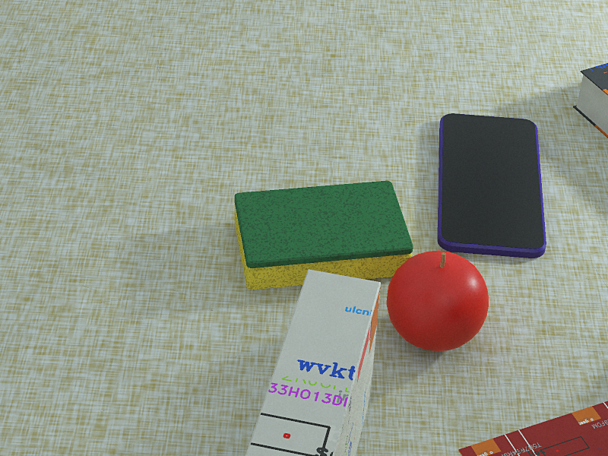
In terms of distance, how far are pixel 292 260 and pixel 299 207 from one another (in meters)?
0.050

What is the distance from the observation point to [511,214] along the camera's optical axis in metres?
0.858

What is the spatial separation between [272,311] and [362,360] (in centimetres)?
15.4

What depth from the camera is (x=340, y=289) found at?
2.209 feet

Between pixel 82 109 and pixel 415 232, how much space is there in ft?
0.905

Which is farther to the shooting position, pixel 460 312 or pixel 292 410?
pixel 460 312

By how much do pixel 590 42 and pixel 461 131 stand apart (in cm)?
18.3

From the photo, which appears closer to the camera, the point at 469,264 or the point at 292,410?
the point at 292,410

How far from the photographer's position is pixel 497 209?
862 millimetres

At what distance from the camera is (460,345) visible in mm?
755

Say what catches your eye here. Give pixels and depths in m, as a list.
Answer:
- sponge (320,232): 0.812 m

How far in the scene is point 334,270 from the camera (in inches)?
31.70

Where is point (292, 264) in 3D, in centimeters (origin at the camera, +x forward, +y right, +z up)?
(79.8, -0.7, -2.3)

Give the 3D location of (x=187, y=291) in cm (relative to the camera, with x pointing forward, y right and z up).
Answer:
(80.5, -7.4, -4.0)

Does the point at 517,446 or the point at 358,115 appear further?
the point at 358,115

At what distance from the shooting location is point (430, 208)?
0.873 metres

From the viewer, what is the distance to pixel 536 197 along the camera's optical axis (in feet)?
2.862

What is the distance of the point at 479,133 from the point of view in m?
0.926
